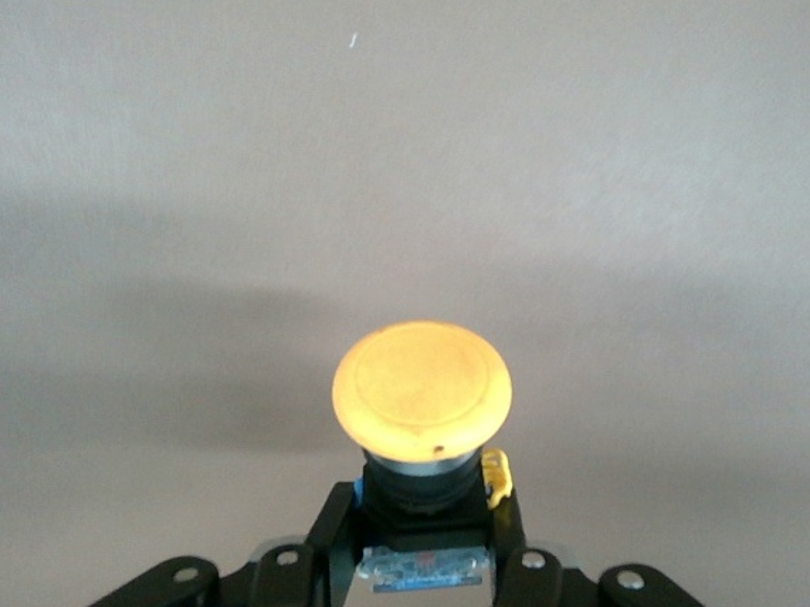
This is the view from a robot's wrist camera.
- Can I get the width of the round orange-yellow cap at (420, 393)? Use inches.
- Roughly 1.6in
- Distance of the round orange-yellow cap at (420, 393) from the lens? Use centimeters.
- Roughly 11.8cm
